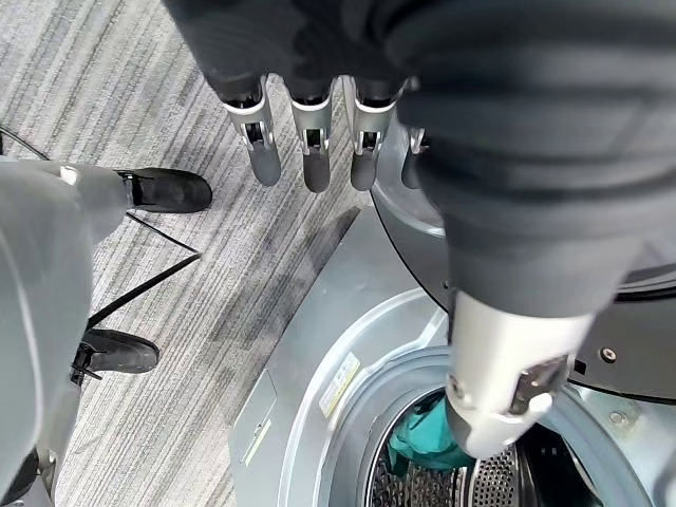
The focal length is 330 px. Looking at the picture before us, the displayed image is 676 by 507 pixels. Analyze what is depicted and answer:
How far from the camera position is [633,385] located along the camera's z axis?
18.8 centimetres

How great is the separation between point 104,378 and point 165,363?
9.6 cm

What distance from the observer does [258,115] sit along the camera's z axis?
127 millimetres

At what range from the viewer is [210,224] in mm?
542

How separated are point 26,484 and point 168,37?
531 millimetres

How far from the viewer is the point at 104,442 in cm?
58.0

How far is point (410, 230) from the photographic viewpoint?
1.091 feet

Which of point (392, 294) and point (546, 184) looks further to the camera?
point (392, 294)

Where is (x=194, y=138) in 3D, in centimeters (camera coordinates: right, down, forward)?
(-23.3, -20.0, 50.0)

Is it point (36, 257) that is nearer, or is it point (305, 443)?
point (36, 257)

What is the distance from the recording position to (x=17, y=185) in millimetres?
154

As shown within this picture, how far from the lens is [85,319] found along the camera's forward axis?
0.188 metres

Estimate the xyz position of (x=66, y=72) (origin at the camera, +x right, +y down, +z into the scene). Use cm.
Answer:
(-37.8, -26.4, 43.1)

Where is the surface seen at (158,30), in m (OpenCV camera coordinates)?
(-0.260, -0.330, 0.448)

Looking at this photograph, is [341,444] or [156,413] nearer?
[341,444]

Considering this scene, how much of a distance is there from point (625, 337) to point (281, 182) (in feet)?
1.648

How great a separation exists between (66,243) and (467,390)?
210mm

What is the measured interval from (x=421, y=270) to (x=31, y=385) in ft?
0.967

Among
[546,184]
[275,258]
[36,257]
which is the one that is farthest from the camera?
[275,258]

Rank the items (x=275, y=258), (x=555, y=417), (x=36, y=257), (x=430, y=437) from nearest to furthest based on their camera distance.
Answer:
1. (x=36, y=257)
2. (x=555, y=417)
3. (x=430, y=437)
4. (x=275, y=258)

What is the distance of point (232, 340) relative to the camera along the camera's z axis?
60.8cm

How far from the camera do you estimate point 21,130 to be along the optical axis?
1.416 feet

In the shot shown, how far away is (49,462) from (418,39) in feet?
1.320
